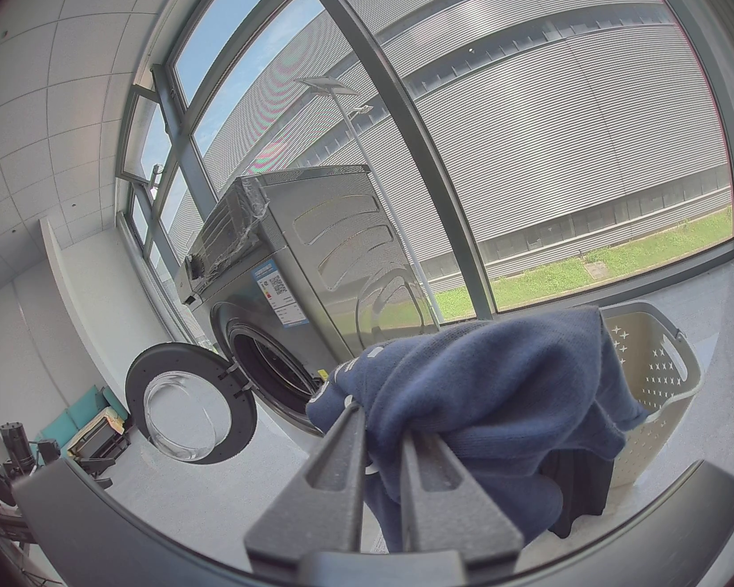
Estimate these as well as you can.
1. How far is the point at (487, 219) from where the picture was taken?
about 84.6 cm
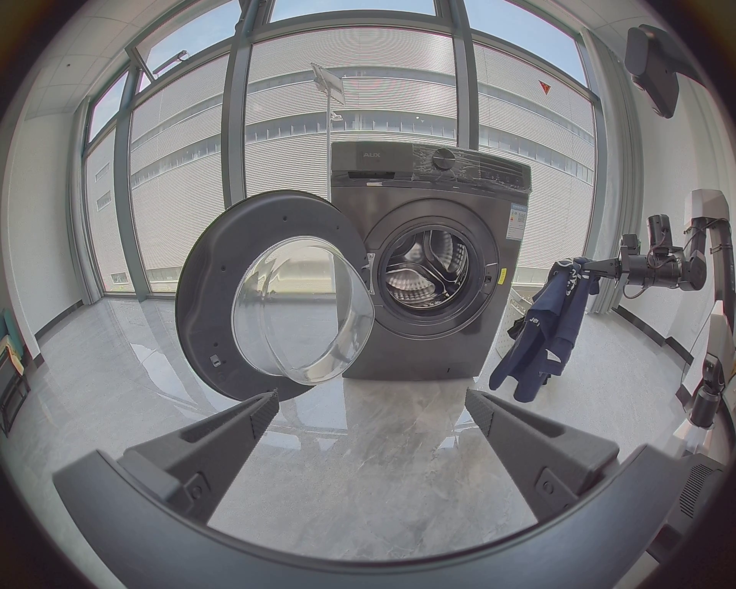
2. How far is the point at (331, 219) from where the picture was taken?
about 39.2 cm
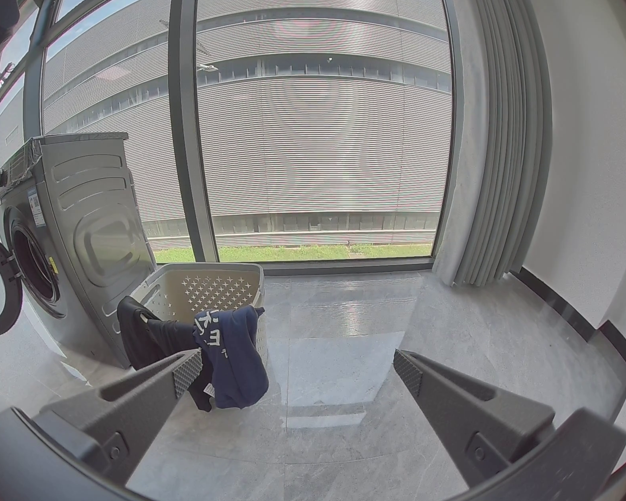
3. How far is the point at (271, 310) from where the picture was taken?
about 95.3 cm
